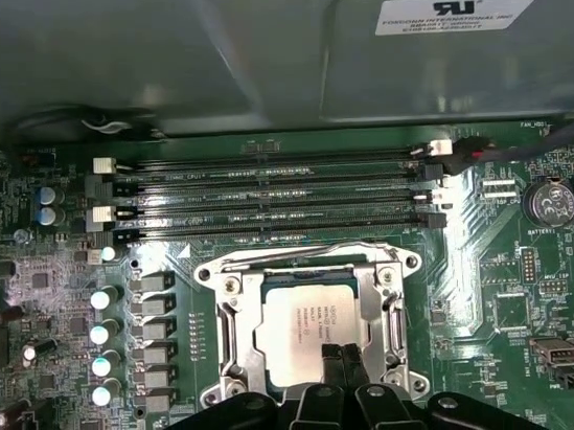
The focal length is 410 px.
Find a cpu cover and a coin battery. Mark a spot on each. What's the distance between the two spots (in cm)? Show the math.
Cpu cover: at (387, 320), depth ≈ 18.1 cm
Coin battery: at (549, 202), depth ≈ 18.6 cm
Difference across the image ≈ 9.1 cm
Depth difference = 18.6 - 18.1 = 0.5 cm
Total distance = sqrt(difference across the image^2 + depth difference^2) = sqrt(9.1^2 + 0.5^2) = 9.1 cm
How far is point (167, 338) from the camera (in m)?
0.184
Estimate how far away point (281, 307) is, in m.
0.179
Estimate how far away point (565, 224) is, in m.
0.188
